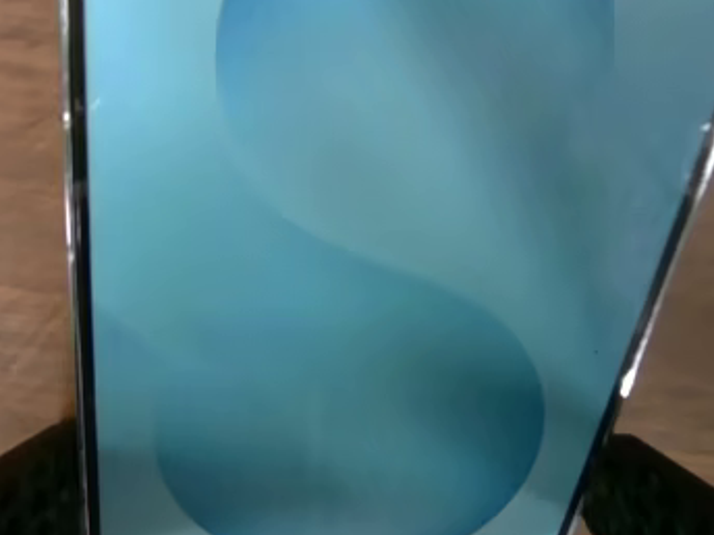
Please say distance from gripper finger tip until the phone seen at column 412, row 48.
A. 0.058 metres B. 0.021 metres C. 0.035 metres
A

